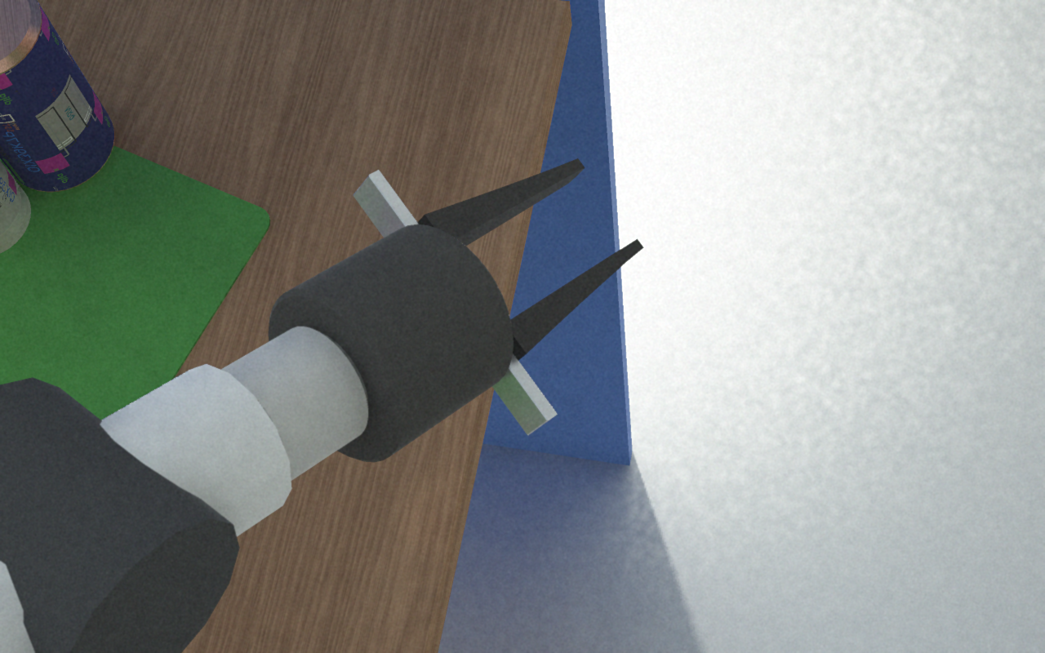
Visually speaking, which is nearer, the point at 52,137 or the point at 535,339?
the point at 535,339

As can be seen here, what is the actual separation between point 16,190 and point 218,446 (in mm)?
436

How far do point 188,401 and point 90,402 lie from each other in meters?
0.35

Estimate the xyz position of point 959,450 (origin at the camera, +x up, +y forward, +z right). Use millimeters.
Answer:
(-146, 1731, 516)

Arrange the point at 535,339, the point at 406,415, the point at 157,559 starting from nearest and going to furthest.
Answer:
1. the point at 157,559
2. the point at 406,415
3. the point at 535,339

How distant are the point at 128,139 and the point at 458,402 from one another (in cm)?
42.3

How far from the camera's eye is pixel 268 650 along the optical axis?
0.74m

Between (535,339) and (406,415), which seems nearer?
(406,415)

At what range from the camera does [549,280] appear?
1.34 m

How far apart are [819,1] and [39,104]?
4.705ft

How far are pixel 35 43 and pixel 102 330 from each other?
0.16 m

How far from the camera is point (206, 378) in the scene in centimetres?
48.8

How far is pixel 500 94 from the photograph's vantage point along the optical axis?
34.26 inches

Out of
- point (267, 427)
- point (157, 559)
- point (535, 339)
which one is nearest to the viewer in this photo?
point (157, 559)

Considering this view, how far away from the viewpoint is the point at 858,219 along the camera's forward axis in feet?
6.14

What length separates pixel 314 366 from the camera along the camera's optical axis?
0.51 meters

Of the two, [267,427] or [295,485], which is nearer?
[267,427]

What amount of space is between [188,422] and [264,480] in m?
0.03

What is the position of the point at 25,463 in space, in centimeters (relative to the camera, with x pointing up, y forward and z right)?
(-4.1, 43.8, -14.8)

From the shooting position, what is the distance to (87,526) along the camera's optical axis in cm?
42.7

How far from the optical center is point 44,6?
92.9cm

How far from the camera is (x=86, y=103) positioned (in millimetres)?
832

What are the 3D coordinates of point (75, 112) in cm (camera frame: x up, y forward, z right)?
(12.0, 82.1, -25.0)
